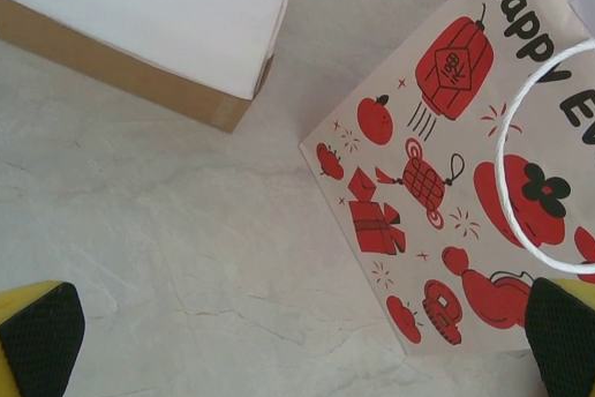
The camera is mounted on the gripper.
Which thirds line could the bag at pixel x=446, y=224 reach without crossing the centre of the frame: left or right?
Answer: right
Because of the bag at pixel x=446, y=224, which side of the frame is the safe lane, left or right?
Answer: left
